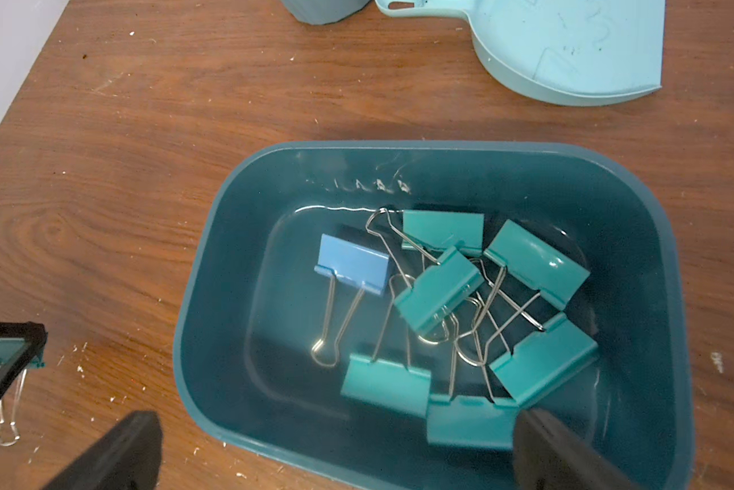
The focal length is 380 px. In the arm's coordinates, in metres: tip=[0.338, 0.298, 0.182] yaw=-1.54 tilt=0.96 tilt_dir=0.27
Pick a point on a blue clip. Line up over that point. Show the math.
Blue clip: pixel (351, 268)
Going straight down, the gripper lands at: (399, 426)
Gap right in the image ≈ -0.022 m
Gap up in the image ≈ 0.090 m
Image right, in the arm's axes = (cos(yaw), sin(yaw)) = (cos(-1.54), sin(-1.54)) = (0.031, -1.000)
Image up, in the arm's axes = (-sin(yaw), cos(yaw)) = (1.000, 0.031)
Move = gap right × image right + gap up × image up = -0.022 × (0.031, -1.000) + 0.090 × (1.000, 0.031) = (0.089, 0.025) m
New position = tip + move = (0.338, 0.298) + (0.089, 0.025) = (0.427, 0.323) m
Distance to move = √(0.089² + 0.025²) = 0.092 m
Already lined up (within 0.02 m)? 0.092 ≥ 0.02, so no
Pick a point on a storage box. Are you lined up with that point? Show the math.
Storage box: pixel (407, 148)
Going straight down, the gripper lands at: (399, 426)
Gap right in the image ≈ 0.026 m
Gap up in the image ≈ 0.134 m
Image right, in the arm's axes = (cos(yaw), sin(yaw)) = (cos(-1.54), sin(-1.54)) = (0.031, -1.000)
Image up, in the arm's axes = (-sin(yaw), cos(yaw)) = (1.000, 0.031)
Move = gap right × image right + gap up × image up = 0.026 × (0.031, -1.000) + 0.134 × (1.000, 0.031) = (0.135, -0.022) m
New position = tip + move = (0.338, 0.298) + (0.135, -0.022) = (0.473, 0.276) m
Distance to move = √(0.135² + (-0.022)²) = 0.137 m
Lined up (within 0.02 m)? 0.137 ≥ 0.02, so no
